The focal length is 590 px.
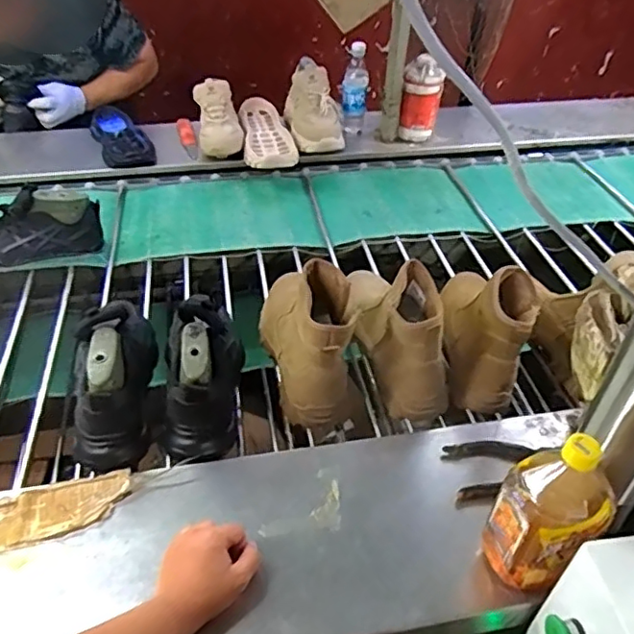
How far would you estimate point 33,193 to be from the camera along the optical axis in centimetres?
112.8

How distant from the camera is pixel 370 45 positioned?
1494mm

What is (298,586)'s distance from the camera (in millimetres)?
629

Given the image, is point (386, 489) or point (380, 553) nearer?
point (380, 553)

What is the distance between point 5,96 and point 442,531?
160.0 centimetres

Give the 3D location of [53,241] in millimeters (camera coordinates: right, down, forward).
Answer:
(-527, -151, 1175)

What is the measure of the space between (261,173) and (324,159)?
0.170m

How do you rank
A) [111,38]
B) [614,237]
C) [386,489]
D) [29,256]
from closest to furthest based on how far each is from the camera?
[386,489] < [29,256] < [614,237] < [111,38]

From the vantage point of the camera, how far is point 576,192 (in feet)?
4.798

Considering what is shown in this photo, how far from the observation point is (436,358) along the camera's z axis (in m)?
0.789

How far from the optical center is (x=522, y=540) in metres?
0.577

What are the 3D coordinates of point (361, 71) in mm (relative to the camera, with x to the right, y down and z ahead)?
(116, -636, 1526)

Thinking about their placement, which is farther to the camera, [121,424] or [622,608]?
[121,424]

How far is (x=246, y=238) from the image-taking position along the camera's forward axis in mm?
1249

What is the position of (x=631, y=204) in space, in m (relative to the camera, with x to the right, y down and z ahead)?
(0.774, -0.278, 1.447)

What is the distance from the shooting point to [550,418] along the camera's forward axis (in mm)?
819

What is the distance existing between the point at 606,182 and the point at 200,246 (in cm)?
103.3

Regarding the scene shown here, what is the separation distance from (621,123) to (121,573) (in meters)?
1.777

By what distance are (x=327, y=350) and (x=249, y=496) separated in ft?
0.666

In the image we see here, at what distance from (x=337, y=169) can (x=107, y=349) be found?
0.915 meters

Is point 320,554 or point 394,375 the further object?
point 394,375

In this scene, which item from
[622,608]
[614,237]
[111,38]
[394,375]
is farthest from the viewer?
[111,38]

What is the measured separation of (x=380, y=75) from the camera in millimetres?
1552
